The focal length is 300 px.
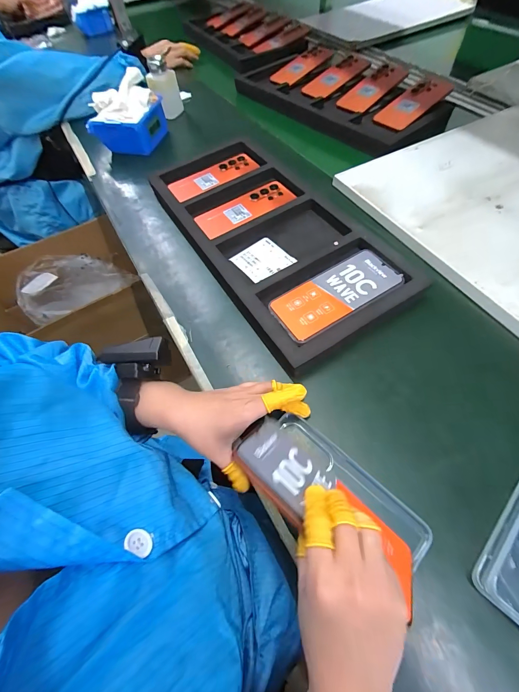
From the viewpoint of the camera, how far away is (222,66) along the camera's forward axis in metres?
0.899

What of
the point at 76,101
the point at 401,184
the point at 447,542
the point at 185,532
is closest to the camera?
the point at 185,532

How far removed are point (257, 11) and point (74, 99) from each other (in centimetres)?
73.2

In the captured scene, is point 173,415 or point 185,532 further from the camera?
point 173,415

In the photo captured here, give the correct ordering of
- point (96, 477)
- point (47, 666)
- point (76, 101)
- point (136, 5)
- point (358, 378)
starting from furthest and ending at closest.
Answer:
point (136, 5)
point (76, 101)
point (358, 378)
point (96, 477)
point (47, 666)

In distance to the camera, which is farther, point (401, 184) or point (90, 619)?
point (401, 184)

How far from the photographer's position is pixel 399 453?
322 millimetres

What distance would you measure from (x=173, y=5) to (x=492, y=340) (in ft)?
5.939

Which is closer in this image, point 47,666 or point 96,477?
point 47,666

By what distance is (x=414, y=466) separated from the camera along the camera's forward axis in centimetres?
31.3

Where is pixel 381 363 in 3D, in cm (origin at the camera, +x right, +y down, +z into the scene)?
(14.5, 2.1, 35.8)

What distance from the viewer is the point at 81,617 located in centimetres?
16.8

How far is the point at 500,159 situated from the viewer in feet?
1.738

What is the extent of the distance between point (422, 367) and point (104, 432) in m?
0.338

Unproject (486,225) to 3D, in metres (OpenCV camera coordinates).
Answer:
(0.338, -0.179, 0.447)

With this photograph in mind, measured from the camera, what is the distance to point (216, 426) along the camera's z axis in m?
0.301

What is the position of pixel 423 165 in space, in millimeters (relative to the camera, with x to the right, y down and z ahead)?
(286, -316, 524)

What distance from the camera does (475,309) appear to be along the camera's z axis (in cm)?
37.4

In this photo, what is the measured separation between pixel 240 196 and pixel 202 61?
71.3 centimetres

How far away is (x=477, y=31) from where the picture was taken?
96.3cm

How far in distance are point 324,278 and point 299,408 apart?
19.1 cm

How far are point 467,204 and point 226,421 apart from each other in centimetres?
49.8

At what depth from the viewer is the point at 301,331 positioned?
0.374m
